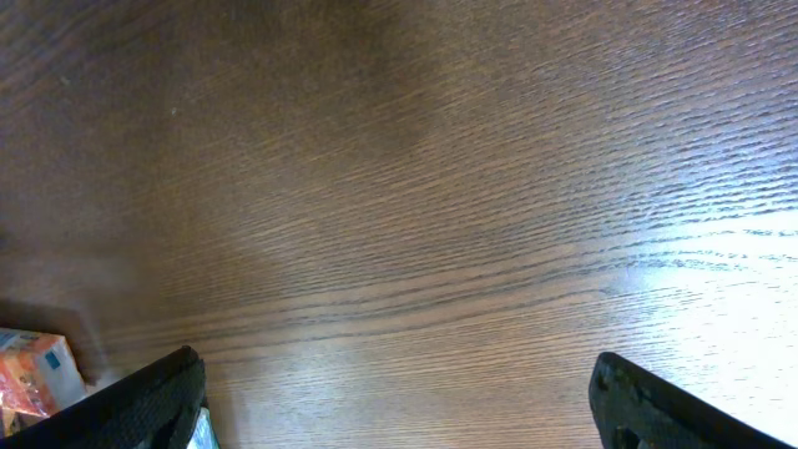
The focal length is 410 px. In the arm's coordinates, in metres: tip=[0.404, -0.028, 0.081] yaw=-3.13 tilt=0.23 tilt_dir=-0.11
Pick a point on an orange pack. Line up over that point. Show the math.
Orange pack: pixel (43, 386)
Where the gripper would land: (442, 226)
Offset right in the picture ≈ -0.250 m
Offset up in the picture ≈ -0.130 m
Picture right, in the arm's axes = (cos(yaw), sin(yaw)) = (cos(-3.13), sin(-3.13)) = (-1.000, -0.012)
Picture up, in the arm's axes = (-sin(yaw), cos(yaw)) = (0.012, -1.000)
Move = offset right × picture right + offset up × picture up = -0.250 × (-1.000, -0.012) + (-0.130) × (0.012, -1.000) = (0.248, 0.133) m
Goal = tip + move = (0.404, -0.028) + (0.248, 0.133) = (0.652, 0.105) m
Length of the move = √(0.248² + 0.133²) = 0.281 m
Lined up already (within 0.02 m)? 0.281 ≥ 0.02, so no
